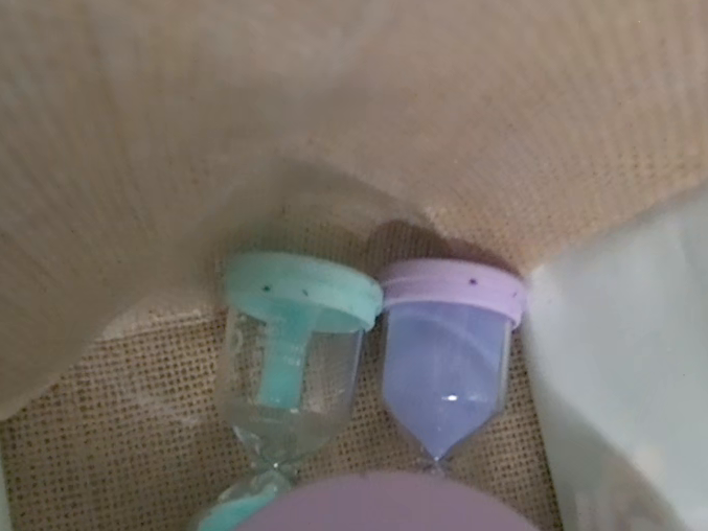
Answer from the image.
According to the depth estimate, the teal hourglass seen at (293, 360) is 18.5 cm from the camera.
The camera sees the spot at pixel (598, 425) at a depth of 18.5 cm.
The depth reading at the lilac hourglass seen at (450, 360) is 19.0 cm.
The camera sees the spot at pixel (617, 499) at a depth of 18.3 cm.
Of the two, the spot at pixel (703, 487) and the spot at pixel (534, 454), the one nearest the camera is the spot at pixel (703, 487).
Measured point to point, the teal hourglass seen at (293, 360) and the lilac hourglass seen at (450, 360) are 4.2 cm apart.
